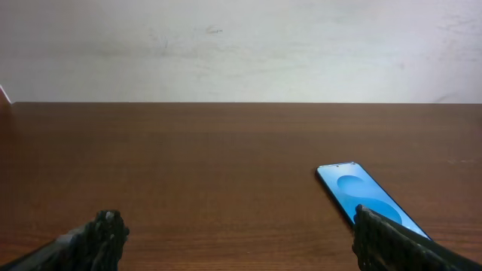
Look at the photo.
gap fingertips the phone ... 0.298m
